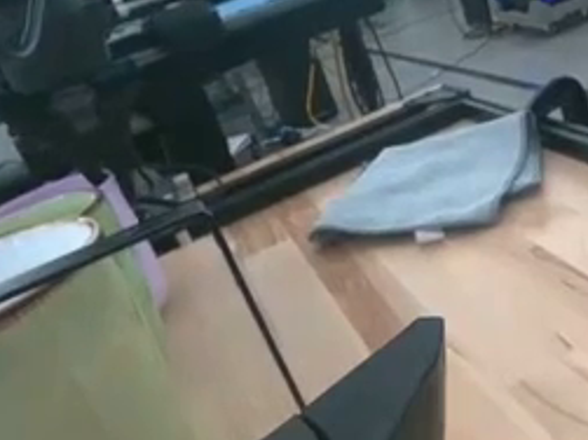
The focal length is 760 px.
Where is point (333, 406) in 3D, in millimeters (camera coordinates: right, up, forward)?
(4, -19, 78)

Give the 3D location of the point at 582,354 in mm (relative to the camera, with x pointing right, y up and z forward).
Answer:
(145, -69, 366)

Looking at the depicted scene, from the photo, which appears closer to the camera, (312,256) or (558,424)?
(558,424)

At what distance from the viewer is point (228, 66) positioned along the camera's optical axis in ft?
3.736

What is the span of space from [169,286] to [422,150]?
0.246m

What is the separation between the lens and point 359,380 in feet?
0.274

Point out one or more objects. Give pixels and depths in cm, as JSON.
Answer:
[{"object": "grey folded cloth", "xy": [427, 172], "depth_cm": 63.7}]

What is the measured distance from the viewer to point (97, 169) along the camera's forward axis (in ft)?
1.609

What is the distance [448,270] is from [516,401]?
0.157 metres

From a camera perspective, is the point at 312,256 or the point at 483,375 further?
the point at 312,256

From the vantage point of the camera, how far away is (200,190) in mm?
857

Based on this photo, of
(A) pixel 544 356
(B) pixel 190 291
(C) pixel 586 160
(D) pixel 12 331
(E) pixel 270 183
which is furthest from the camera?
(E) pixel 270 183

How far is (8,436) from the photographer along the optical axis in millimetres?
244

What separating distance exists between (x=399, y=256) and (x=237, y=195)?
0.287 metres

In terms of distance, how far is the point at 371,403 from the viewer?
0.078 m

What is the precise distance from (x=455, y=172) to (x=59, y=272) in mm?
450

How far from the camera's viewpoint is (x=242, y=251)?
2.275 feet

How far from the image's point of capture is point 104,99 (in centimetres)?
46.9
